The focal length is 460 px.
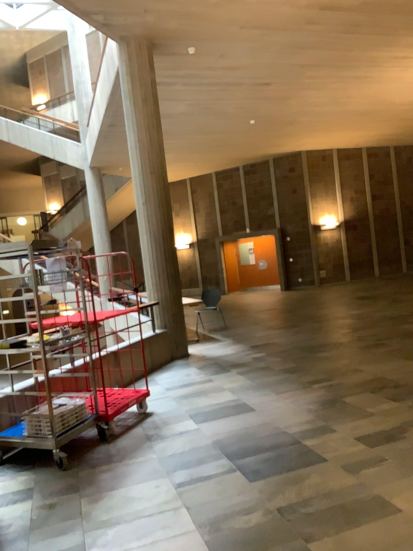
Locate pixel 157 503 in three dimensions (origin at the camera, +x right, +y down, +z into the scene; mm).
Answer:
(-310, 1414, 2844)

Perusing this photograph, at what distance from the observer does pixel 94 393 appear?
4.36 m

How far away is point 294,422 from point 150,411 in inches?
58.9

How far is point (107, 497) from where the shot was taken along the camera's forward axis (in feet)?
9.84

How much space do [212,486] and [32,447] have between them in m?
1.57

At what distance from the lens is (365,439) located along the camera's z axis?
3.40 meters

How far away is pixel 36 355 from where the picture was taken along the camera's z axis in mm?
4219

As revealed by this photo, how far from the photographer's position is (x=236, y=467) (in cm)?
320

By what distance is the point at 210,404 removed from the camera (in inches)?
181

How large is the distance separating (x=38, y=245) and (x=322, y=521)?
3145 millimetres

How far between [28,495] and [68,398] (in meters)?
1.05

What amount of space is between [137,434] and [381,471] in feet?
6.68

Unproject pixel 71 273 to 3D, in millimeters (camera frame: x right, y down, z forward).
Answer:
(-1221, -5, 4137)

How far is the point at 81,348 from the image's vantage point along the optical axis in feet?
14.1

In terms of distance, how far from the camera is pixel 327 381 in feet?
15.9

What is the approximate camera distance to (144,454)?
11.8ft

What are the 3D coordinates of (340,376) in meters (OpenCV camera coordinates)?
(1.41, 1.10, 4.93)
